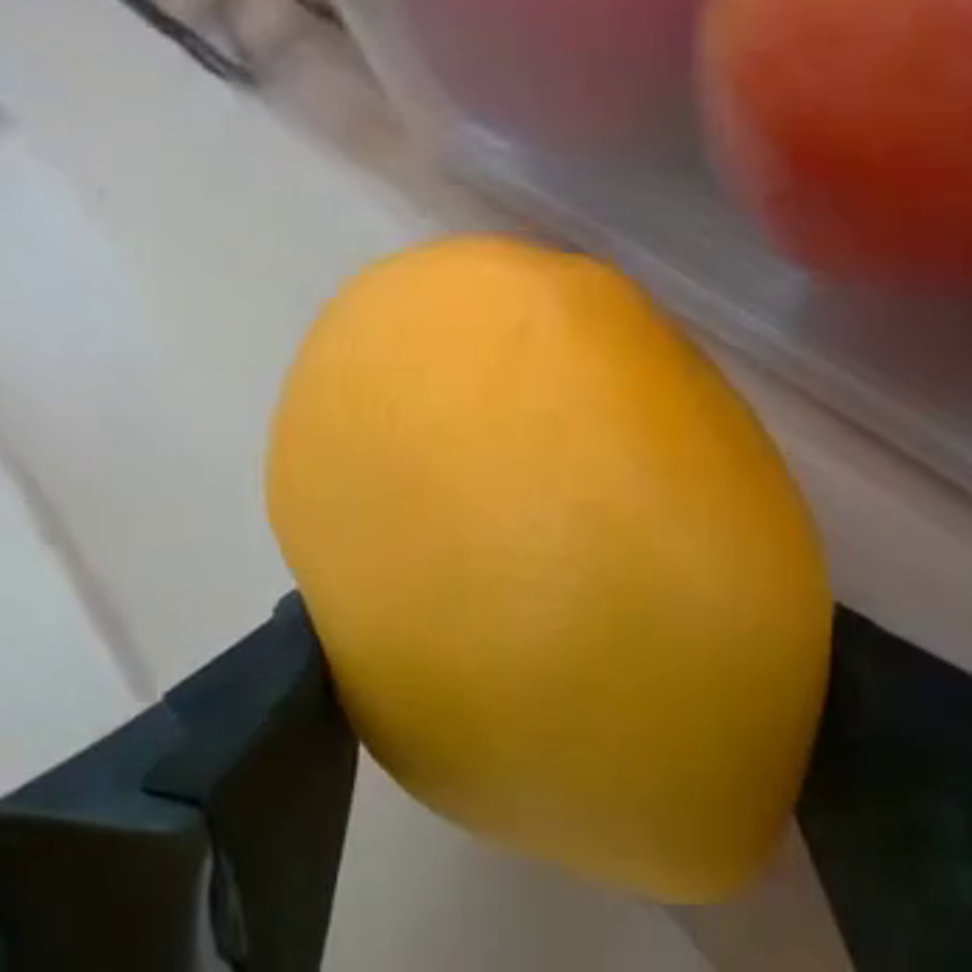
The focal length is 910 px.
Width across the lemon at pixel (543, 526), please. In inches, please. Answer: The breadth of the lemon at pixel (543, 526) is about 2.2 in.
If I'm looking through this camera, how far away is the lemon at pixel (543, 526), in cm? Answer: The depth of the lemon at pixel (543, 526) is 7.5 cm.
